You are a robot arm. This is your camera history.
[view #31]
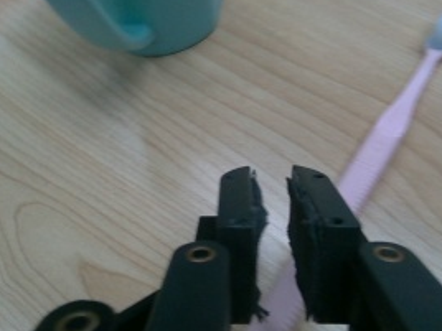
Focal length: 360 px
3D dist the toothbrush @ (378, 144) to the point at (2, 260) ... 16 cm
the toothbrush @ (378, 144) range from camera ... 15 cm
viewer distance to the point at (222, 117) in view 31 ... 17 cm
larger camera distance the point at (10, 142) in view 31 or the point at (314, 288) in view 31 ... The point at (10, 142) in view 31
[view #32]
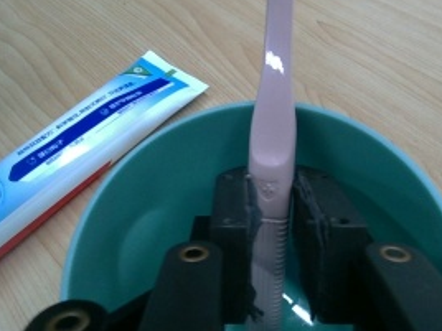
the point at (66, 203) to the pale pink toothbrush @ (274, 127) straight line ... 16 cm
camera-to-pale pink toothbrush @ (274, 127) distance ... 9 cm
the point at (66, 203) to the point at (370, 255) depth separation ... 14 cm
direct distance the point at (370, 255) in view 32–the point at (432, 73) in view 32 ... 20 cm
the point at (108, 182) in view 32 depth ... 9 cm
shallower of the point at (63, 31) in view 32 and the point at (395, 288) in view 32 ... The point at (395, 288) in view 32
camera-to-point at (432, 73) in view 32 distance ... 22 cm
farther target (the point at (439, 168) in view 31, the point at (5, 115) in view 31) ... The point at (5, 115) in view 31
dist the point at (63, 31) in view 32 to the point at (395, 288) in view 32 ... 31 cm
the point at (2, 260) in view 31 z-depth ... 15 cm
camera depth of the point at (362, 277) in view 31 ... 7 cm
